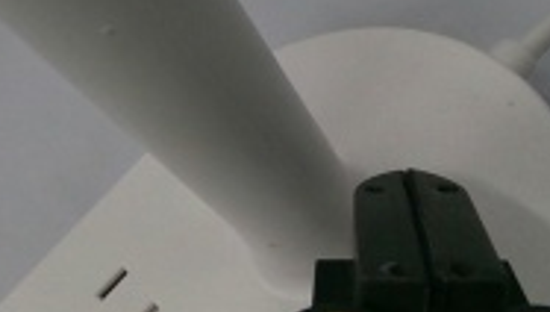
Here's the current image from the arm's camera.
Operator: The stem at (83, 13) is how far from the camera?
A: 101 millimetres
B: 66 millimetres
Robot: B
Operator: From the camera, how far is the point at (230, 51)?
A: 79 millimetres
B: 155 millimetres
C: 598 millimetres
D: 304 millimetres
Robot: A
Operator: The point at (116, 204) — depth?
A: 152 millimetres
B: 70 millimetres
C: 103 millimetres
Robot: A
Operator: Need depth of the point at (125, 39) from the camera.
A: 130 millimetres
B: 38 millimetres
C: 20 millimetres
D: 70 millimetres
Robot: D
Operator: Estimate depth: the point at (148, 186).
A: 250 millimetres
B: 151 millimetres
Robot: B
Operator: How far is the point at (230, 51) to the stem at (83, 13)?
Robot: 19 millimetres.
Operator: Tell me the distance between the camera and the point at (151, 310).
A: 51 millimetres
B: 82 millimetres
C: 31 millimetres
D: 133 millimetres
Robot: D
